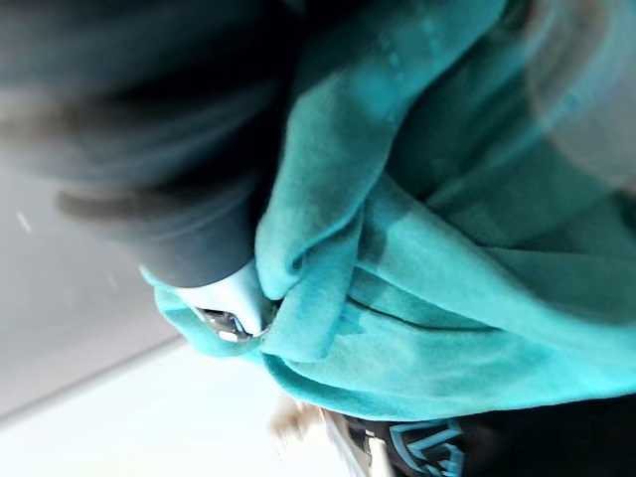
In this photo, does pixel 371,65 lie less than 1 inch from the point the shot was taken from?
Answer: nope
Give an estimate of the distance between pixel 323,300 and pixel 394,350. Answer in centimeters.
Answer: 3.1 centimeters
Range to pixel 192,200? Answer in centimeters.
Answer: 6.7 centimeters
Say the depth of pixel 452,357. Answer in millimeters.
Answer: 88 millimeters
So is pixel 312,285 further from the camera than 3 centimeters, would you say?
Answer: yep
